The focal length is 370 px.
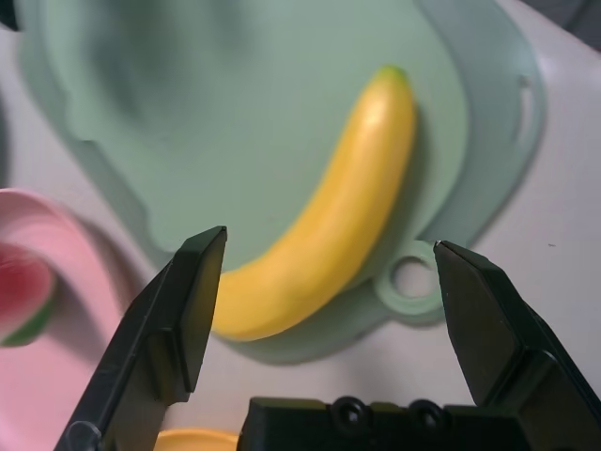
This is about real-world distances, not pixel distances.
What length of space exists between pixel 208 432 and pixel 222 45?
0.680ft

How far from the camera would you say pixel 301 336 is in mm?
190

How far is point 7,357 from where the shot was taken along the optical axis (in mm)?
265

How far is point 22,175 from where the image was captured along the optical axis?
0.869 ft

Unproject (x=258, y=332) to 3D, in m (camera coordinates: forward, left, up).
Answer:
(0.166, 0.018, -0.047)

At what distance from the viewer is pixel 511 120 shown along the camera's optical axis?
154 millimetres

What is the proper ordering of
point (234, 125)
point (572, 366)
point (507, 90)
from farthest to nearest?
point (234, 125), point (507, 90), point (572, 366)

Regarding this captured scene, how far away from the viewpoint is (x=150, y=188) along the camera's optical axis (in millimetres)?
222

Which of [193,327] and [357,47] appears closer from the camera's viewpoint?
[193,327]

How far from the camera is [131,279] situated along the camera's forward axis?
0.228m

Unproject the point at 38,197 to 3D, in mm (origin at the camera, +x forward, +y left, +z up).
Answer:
(224, 160, 18)

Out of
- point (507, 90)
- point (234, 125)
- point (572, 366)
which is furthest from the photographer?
point (234, 125)

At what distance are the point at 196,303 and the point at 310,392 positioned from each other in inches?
4.86

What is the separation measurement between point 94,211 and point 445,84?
21.9 cm

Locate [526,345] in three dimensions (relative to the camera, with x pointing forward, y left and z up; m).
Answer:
(0.076, -0.047, -0.024)

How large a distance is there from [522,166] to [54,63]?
0.292m

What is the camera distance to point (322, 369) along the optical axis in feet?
0.616

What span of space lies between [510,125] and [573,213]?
0.144ft

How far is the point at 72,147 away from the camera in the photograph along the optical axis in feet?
0.807

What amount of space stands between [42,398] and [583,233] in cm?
33.1

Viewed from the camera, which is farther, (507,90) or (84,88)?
(84,88)

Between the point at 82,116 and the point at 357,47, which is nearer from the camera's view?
the point at 357,47

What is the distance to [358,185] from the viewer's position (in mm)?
146
